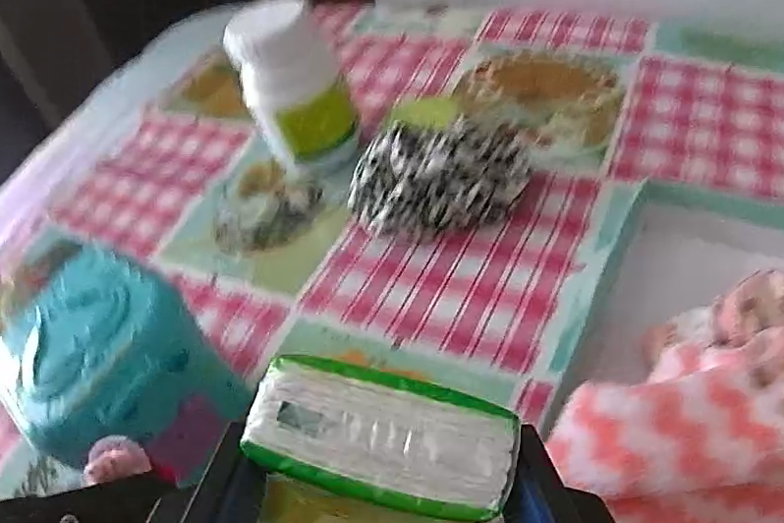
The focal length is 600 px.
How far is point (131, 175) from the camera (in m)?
0.420
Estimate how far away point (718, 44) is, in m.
0.340
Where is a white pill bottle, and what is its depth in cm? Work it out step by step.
Location: (295, 92)
Edge pixels: (246, 104), (340, 69)
Apparent size = √((340 − 246)² + (104 − 69)²) = 100 px
Physical size ≈ 5.7 cm
Depth = focal length × physical size / apparent size = 600 × 5.7 / 100 = 34.2 cm
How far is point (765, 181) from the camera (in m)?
0.263
